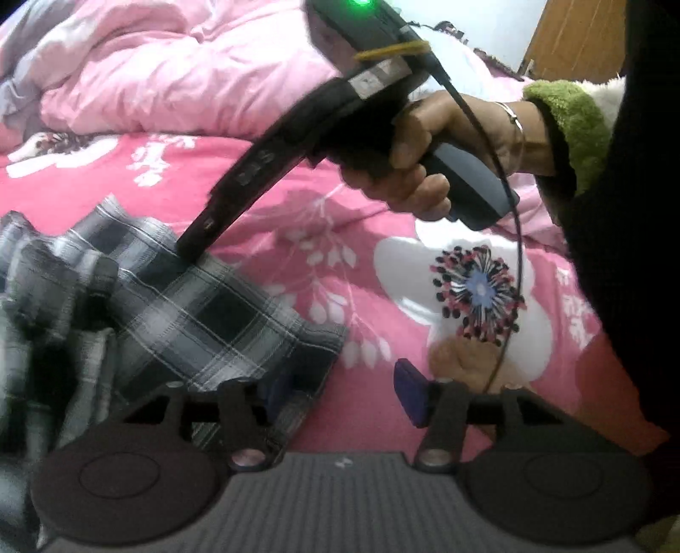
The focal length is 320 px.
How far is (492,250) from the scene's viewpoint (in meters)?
0.357

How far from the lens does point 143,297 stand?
16.8cm

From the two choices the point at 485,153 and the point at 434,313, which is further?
the point at 434,313

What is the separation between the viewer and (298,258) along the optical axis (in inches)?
9.52

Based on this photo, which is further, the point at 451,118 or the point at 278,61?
the point at 278,61

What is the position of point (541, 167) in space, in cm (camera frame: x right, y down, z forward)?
(13.9, -8.6, 17.9)

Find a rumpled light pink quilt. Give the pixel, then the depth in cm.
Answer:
(169, 72), 24.6 cm

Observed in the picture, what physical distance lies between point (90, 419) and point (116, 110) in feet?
1.124

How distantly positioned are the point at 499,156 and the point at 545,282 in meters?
0.268

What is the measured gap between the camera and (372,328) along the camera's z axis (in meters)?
0.227

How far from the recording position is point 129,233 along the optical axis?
0.613 feet

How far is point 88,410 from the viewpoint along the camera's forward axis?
103mm

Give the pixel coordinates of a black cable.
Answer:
[520,264]

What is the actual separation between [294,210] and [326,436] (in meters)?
0.192

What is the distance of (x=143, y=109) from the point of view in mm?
261

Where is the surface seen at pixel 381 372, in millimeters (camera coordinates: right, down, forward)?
(25, 54, 203)

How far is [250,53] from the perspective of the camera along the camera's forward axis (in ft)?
0.861

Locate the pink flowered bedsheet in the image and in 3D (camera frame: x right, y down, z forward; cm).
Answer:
(340, 204), at (-0.3, -8.4, 30.5)

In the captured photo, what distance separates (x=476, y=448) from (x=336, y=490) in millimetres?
169

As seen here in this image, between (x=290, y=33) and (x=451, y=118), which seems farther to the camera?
(x=290, y=33)
